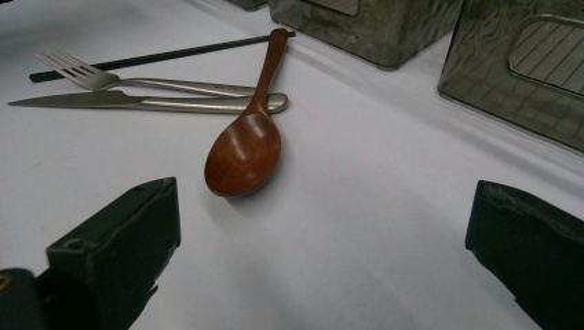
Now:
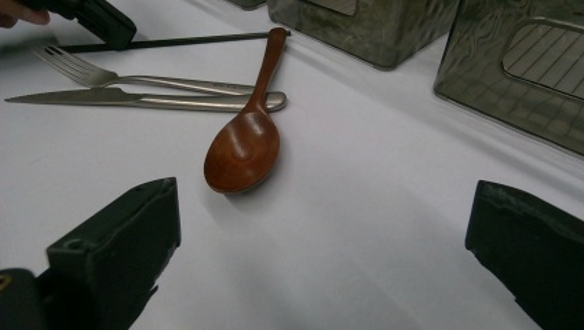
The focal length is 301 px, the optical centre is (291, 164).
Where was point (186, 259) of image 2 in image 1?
[187, 263]
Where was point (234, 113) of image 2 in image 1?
[236, 115]
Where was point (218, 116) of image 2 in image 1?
[219, 118]
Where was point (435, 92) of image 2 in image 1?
[440, 92]
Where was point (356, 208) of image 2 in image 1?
[358, 211]
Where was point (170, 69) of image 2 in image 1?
[171, 71]
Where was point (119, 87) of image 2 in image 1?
[120, 90]
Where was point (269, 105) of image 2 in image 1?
[270, 106]
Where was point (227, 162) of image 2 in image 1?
[228, 165]
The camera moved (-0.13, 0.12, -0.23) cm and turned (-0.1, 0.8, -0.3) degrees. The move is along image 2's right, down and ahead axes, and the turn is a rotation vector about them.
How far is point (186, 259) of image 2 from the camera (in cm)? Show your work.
Match in image 1: (187, 263)
Lens distortion: small
With the camera's turn undone = (187, 263) rotated by (0.1, -0.8, 0.3) degrees = (182, 262)
Parallax in x = 182 - 186 = -4 px, too small to triangulate
Depth by eye ≈ 14.3 cm
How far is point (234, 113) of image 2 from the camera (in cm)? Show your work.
Match in image 1: (236, 115)
Lens distortion: small
With the camera's turn undone = (236, 115) rotated by (0.1, -0.8, 0.3) degrees = (232, 114)
Parallax in x = 232 - 234 = -2 px, too small to triangulate
Depth by eye ≈ 21.1 cm
